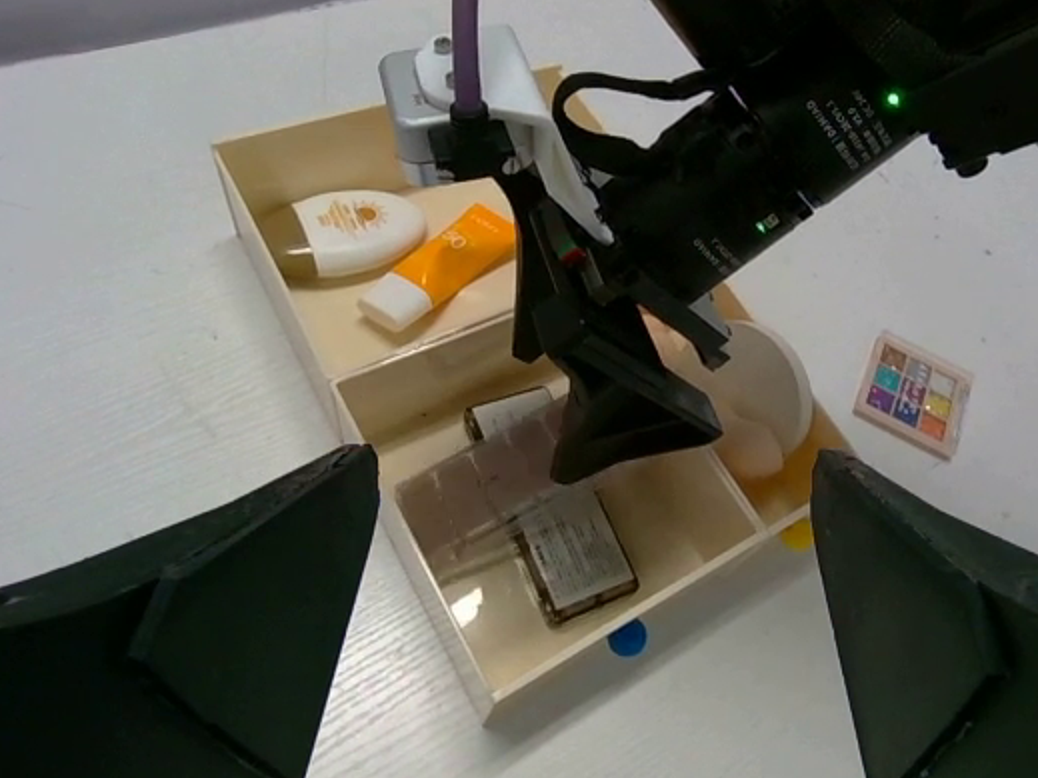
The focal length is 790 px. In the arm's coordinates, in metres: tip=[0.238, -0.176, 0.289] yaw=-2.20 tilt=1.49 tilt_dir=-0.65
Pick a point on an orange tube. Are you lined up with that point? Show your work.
Orange tube: at (477, 243)
Going straight down, the gripper lands at: (488, 700)
Offset right in the picture ~ -0.032 m
Offset up in the picture ~ 0.272 m
Picture right, in the arm's axes = (cos(yaw), sin(yaw)) = (cos(-2.20), sin(-2.20)) = (-0.589, -0.808)
Picture up, in the arm's axes = (-sin(yaw), cos(yaw)) = (0.808, -0.589)
Move = offset right * picture right + offset up * picture up = -0.032 * (-0.589, -0.808) + 0.272 * (0.808, -0.589) = (0.239, -0.134) m
New position = tip + move = (0.238, -0.176) + (0.239, -0.134) = (0.477, -0.310) m
Length of the move = sqrt(0.239**2 + (-0.134)**2) = 0.274 m
Lined up (within 0.02 m)? 0.274 >= 0.02, so no
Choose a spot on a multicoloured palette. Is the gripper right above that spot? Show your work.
Multicoloured palette: at (917, 393)
Going straight down, the gripper lands at: (488, 700)
Offset right in the picture ~ 0.270 m
Offset up in the picture ~ 0.220 m
Picture right, in the arm's axes = (cos(yaw), sin(yaw)) = (cos(-2.20), sin(-2.20)) = (-0.589, -0.808)
Picture up, in the arm's axes = (-sin(yaw), cos(yaw)) = (0.808, -0.589)
Move = offset right * picture right + offset up * picture up = 0.270 * (-0.589, -0.808) + 0.220 * (0.808, -0.589) = (0.019, -0.348) m
New position = tip + move = (0.238, -0.176) + (0.019, -0.348) = (0.257, -0.524) m
Length of the move = sqrt(0.019**2 + (-0.348)**2) = 0.349 m
Lined up (within 0.02 m)? 0.349 >= 0.02, so no
